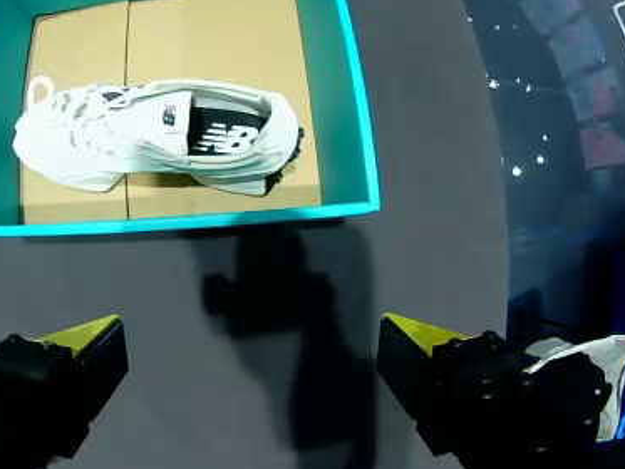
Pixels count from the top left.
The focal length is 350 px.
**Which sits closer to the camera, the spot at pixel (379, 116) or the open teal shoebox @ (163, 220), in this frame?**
The open teal shoebox @ (163, 220).

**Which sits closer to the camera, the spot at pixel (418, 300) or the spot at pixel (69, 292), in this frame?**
The spot at pixel (69, 292).

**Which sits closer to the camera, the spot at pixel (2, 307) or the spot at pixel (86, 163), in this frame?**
The spot at pixel (86, 163).

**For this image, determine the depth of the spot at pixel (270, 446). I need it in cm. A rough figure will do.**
39 centimetres.

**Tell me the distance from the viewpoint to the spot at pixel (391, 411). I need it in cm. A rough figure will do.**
42 centimetres.

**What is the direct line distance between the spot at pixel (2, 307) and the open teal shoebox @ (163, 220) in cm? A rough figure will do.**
31 centimetres.

